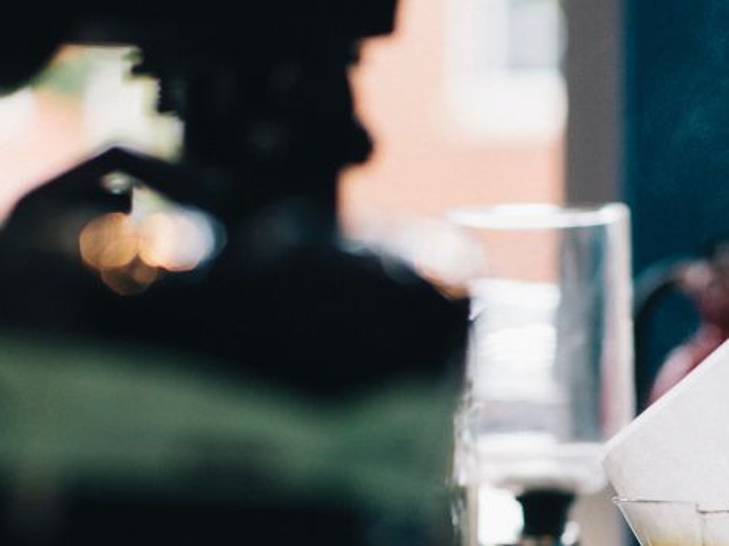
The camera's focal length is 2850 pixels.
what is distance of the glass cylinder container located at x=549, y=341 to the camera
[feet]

5.0 ft.

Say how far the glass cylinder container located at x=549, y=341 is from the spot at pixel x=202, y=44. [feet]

1.8 ft.

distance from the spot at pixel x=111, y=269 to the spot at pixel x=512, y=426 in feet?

1.9 ft.

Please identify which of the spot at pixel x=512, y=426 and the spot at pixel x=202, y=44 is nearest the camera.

The spot at pixel x=202, y=44.

